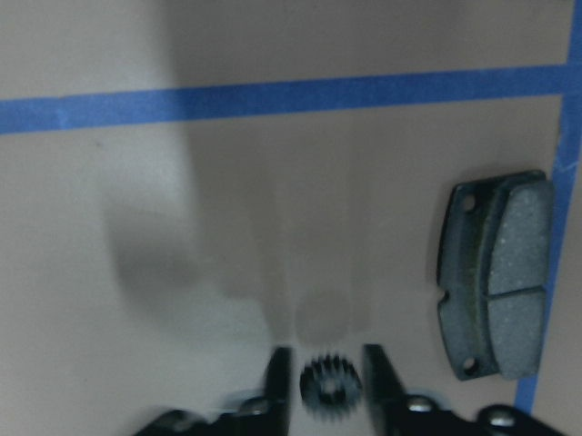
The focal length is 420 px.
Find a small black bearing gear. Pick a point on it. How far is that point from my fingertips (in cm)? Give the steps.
Where the fingertips would meet: at (326, 370), depth ~ 16.0 cm
Small black bearing gear: at (330, 385), depth ~ 15.8 cm
Ahead = object depth - fingertip depth = 15.8 - 16.0 = -0.2 cm
Right of the fingertips ~ 0.2 cm
Down from the fingertips ~ 0.5 cm
Distance = sqrt(ahead**2 + right**2 + down**2) = sqrt((-0.2)**2 + 0.2**2 + 0.5**2) = 0.6 cm
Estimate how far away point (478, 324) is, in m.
0.170
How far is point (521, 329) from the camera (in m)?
0.169
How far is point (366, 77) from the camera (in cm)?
13.7
